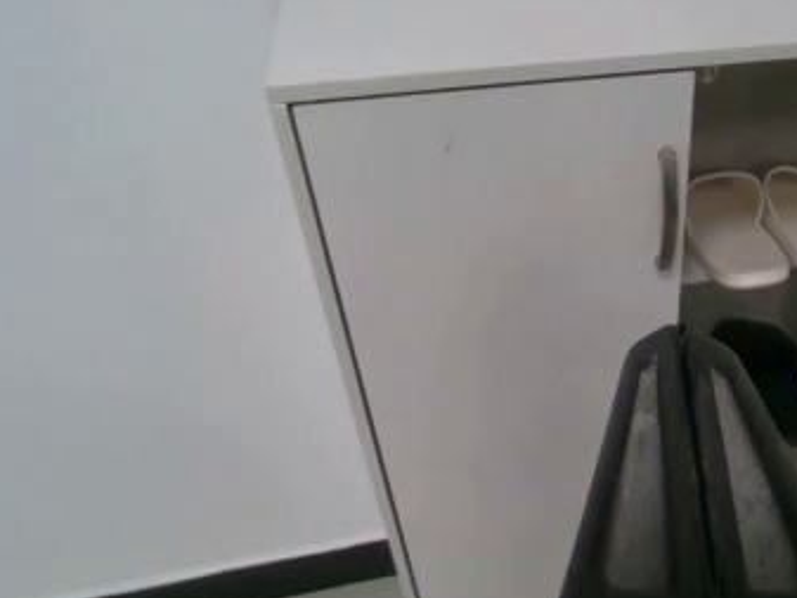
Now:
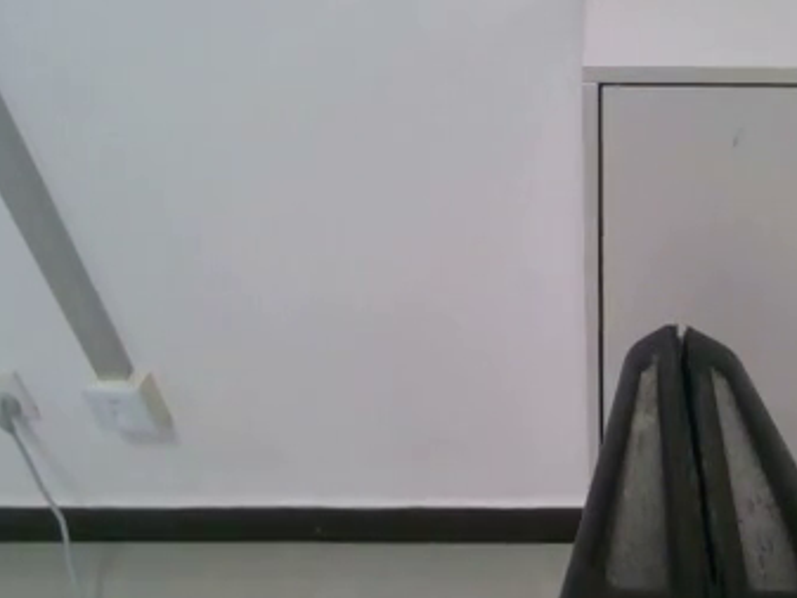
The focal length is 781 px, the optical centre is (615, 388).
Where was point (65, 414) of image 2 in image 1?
out of view
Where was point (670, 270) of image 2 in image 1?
[410, 286]
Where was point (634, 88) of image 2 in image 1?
[327, 105]
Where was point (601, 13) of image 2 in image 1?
[292, 28]
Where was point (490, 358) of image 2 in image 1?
[270, 401]
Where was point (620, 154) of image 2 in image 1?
[326, 174]
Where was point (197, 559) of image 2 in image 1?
out of view
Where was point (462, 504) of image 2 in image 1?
[273, 560]
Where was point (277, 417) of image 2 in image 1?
[32, 507]
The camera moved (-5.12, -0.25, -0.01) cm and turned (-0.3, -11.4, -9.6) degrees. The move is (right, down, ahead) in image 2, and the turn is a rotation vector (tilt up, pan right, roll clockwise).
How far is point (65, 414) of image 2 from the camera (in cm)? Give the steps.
In image 1: out of view, so can't triangulate
Estimated depth: about 90.8 cm
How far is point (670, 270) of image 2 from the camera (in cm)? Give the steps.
In image 1: (410, 286)
Lens distortion: small
Corrected for the turn = (410, 286) rotated by (0.3, 11.4, 9.6) degrees = (588, 266)
Disparity in x = 588 - 670 = -82 px
Pixels from centre = 588 - 615 = -27 px
Depth = (focal length * move right - pixels from centre * move ahead) / disparity = (781 * (-5.12) - (-27) * (-0.01)) / (-82) = (-3998.72 - 0.27) / (-82) = -3998.99 / (-82) = 48.8 cm
